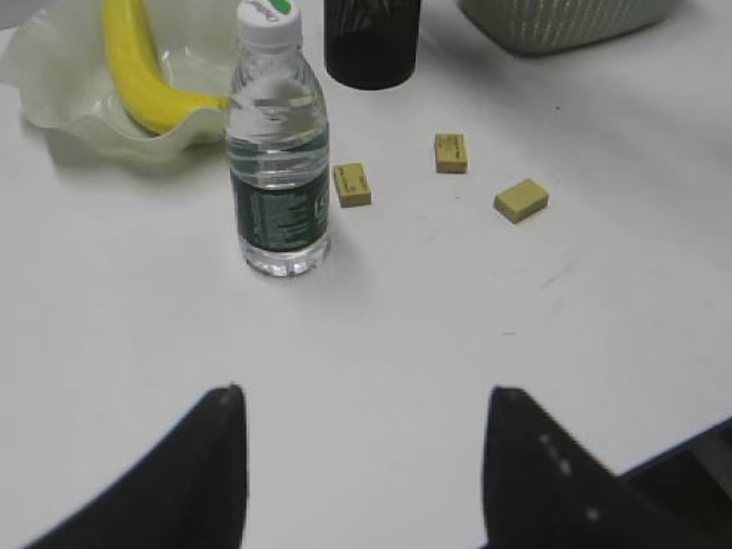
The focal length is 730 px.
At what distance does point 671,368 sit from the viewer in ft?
1.386

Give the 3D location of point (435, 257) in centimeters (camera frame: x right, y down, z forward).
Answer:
(4.5, -1.1, 47.2)

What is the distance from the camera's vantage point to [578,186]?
0.522 m

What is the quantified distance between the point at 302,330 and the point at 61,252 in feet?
0.546

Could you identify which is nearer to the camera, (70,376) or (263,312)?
(70,376)

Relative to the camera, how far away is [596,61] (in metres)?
0.628

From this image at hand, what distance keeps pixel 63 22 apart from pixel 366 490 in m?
0.434

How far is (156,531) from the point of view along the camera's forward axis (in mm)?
77

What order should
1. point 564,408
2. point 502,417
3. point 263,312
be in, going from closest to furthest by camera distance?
point 502,417
point 564,408
point 263,312

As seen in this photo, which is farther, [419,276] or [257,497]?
[419,276]

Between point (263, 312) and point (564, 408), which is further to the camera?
point (263, 312)

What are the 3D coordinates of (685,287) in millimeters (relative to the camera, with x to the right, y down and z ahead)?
(198, 8, 463)

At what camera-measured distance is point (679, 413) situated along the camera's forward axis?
404 mm

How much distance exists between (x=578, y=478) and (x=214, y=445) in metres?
0.046

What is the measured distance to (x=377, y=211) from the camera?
0.498m

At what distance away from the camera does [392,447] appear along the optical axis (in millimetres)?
384

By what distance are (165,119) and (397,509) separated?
0.312m

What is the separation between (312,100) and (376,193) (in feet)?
0.483

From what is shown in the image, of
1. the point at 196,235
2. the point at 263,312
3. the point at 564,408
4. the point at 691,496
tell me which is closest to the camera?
the point at 564,408

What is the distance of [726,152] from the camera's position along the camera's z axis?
552 mm

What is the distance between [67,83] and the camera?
0.560m

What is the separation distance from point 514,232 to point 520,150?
8.7cm

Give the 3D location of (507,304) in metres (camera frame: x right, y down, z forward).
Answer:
(0.086, 0.018, 0.448)
